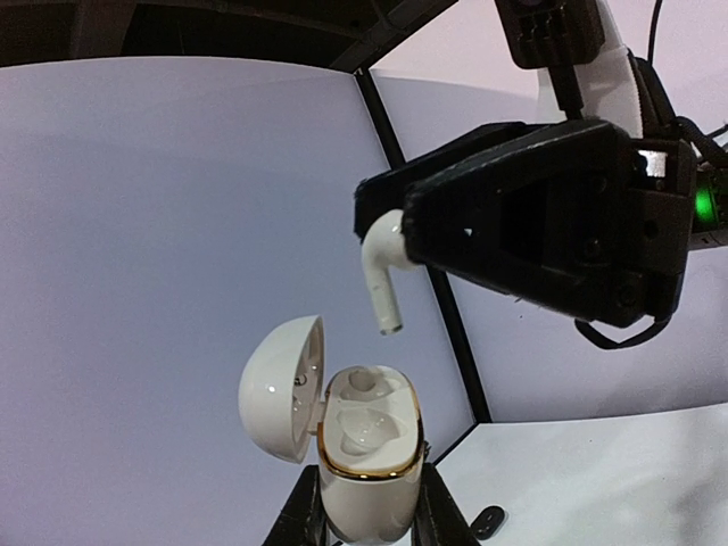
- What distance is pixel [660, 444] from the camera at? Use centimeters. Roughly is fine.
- That's 46 centimeters.
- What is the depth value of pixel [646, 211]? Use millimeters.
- About 108 millimeters from the camera.
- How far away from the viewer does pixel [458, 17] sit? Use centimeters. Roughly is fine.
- 70 centimeters from the camera.
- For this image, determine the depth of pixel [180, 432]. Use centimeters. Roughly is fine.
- 50 centimeters or so.
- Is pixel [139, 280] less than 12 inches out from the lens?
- no
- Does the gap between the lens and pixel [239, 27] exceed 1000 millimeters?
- yes
